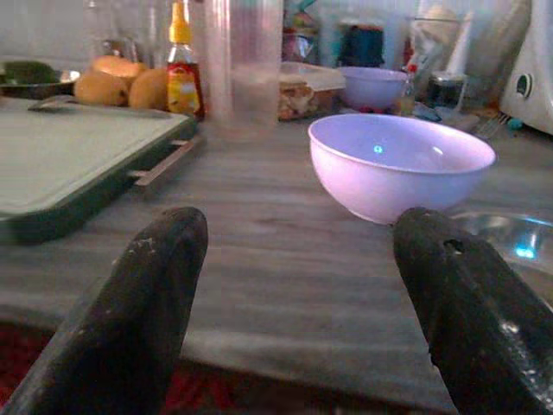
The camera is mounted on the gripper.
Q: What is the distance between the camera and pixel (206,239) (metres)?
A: 0.101 m
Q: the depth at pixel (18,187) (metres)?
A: 0.259 m
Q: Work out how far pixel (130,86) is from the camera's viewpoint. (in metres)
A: 0.506 m
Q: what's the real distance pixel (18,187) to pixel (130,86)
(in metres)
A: 0.295 m
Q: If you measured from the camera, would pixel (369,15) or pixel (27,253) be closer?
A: Pixel (27,253)
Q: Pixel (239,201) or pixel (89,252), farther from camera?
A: Pixel (239,201)
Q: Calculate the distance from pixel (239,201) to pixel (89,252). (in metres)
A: 0.119 m
